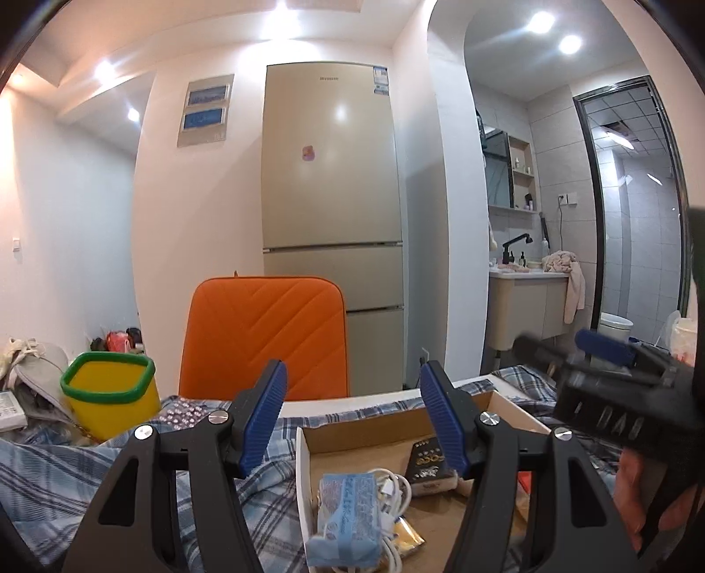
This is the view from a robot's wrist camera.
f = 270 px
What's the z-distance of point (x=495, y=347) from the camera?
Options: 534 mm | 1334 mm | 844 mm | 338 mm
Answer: 1334 mm
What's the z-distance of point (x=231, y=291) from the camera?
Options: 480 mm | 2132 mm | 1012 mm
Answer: 480 mm
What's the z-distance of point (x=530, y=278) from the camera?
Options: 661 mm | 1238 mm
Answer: 1238 mm
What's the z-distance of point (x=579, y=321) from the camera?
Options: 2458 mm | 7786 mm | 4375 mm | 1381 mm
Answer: 1381 mm
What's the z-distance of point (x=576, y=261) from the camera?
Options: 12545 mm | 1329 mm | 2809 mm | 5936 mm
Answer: 1329 mm
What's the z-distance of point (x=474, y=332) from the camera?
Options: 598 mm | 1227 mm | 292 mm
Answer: 1227 mm
